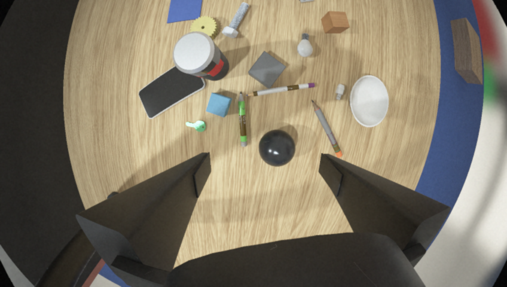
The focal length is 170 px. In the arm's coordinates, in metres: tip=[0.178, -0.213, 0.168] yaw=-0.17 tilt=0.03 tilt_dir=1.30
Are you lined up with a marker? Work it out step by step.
Marker: at (242, 121)
Spot straight below the gripper: (258, 121)
Gap right in the image ~ -0.030 m
Gap up in the image ~ 0.001 m
Image right, in the arm's axes = (cos(yaw), sin(yaw)) = (cos(-0.17), sin(-0.17)) = (0.986, -0.169)
Image up, in the arm's axes = (-sin(yaw), cos(yaw)) = (0.169, 0.986)
Move = gap right * image right + gap up * image up = -0.030 * (0.986, -0.169) + 0.001 * (0.169, 0.986) = (-0.029, 0.006) m
Goal = tip + move = (0.178, -0.213) + (-0.029, 0.006) = (0.149, -0.207) m
Length of the move = sqrt((-0.029)**2 + 0.006**2) = 0.030 m
Lined up (within 0.02 m)? 0.030 >= 0.02, so no
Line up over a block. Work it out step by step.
Block: at (219, 104)
Spot straight below the gripper: (258, 121)
Gap right in the image ~ -0.069 m
Gap up in the image ~ 0.033 m
Image right, in the arm's axes = (cos(yaw), sin(yaw)) = (cos(-0.17), sin(-0.17)) = (0.986, -0.169)
Image up, in the arm's axes = (-sin(yaw), cos(yaw)) = (0.169, 0.986)
Move = gap right * image right + gap up * image up = -0.069 * (0.986, -0.169) + 0.033 * (0.169, 0.986) = (-0.062, 0.044) m
Goal = tip + move = (0.178, -0.213) + (-0.062, 0.044) = (0.116, -0.169) m
Length of the move = sqrt((-0.062)**2 + 0.044**2) = 0.076 m
Lined up already (within 0.02 m)? 0.076 >= 0.02, so no
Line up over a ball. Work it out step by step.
Ball: at (277, 147)
Spot straight below the gripper: (258, 121)
Gap right in the image ~ 0.028 m
Gap up in the image ~ -0.033 m
Image right, in the arm's axes = (cos(yaw), sin(yaw)) = (cos(-0.17), sin(-0.17)) = (0.986, -0.169)
Image up, in the arm's axes = (-sin(yaw), cos(yaw)) = (0.169, 0.986)
Move = gap right * image right + gap up * image up = 0.028 * (0.986, -0.169) + (-0.033) * (0.169, 0.986) = (0.022, -0.037) m
Goal = tip + move = (0.178, -0.213) + (0.022, -0.037) = (0.200, -0.250) m
Length of the move = sqrt(0.022**2 + (-0.037)**2) = 0.043 m
Lined up already (within 0.02 m)? 0.043 >= 0.02, so no
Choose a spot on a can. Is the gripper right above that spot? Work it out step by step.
Can: at (199, 57)
Spot straight below the gripper: (258, 121)
Gap right in the image ~ -0.071 m
Gap up in the image ~ 0.094 m
Image right, in the arm's axes = (cos(yaw), sin(yaw)) = (cos(-0.17), sin(-0.17)) = (0.986, -0.169)
Image up, in the arm's axes = (-sin(yaw), cos(yaw)) = (0.169, 0.986)
Move = gap right * image right + gap up * image up = -0.071 * (0.986, -0.169) + 0.094 * (0.169, 0.986) = (-0.054, 0.105) m
Goal = tip + move = (0.178, -0.213) + (-0.054, 0.105) = (0.124, -0.108) m
Length of the move = sqrt((-0.054)**2 + 0.105**2) = 0.118 m
Lined up (within 0.02 m)? 0.118 >= 0.02, so no
